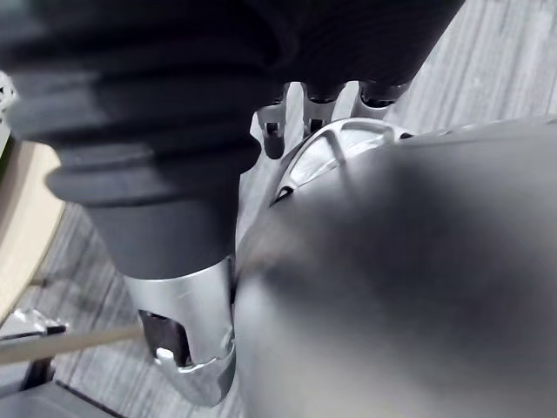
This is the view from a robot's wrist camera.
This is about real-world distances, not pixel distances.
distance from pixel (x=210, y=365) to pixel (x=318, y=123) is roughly 13 centimeters
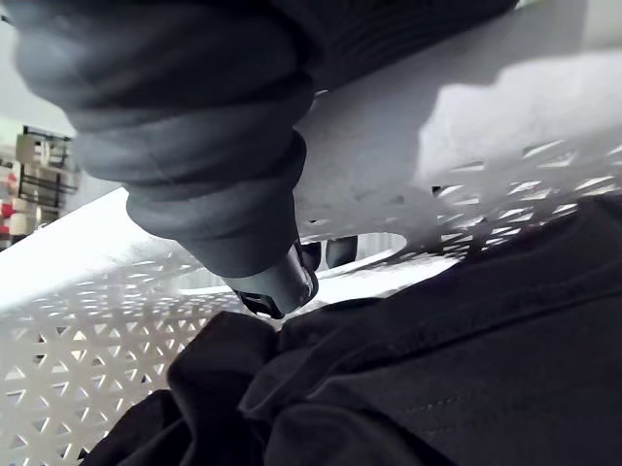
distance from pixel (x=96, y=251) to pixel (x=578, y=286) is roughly 15 centimeters
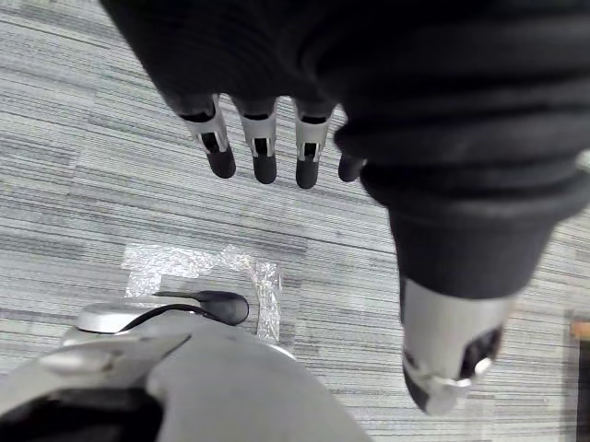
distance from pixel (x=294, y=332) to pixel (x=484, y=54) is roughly 60 centimeters
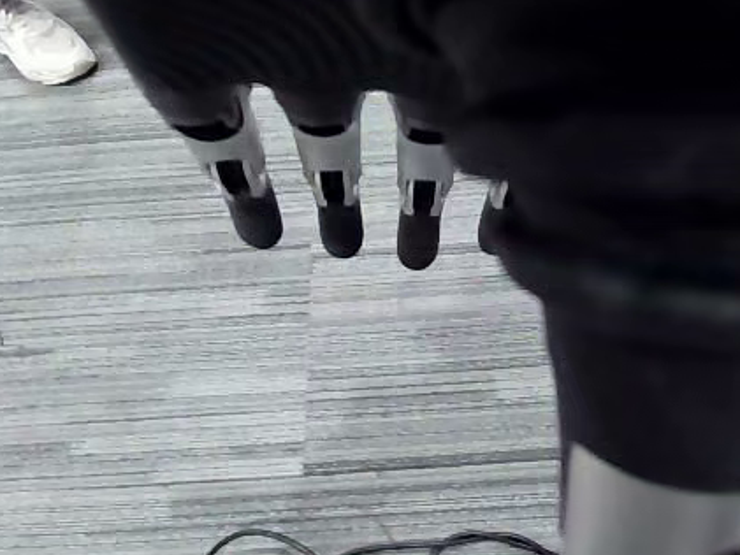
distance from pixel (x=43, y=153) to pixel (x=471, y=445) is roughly 74 centimeters
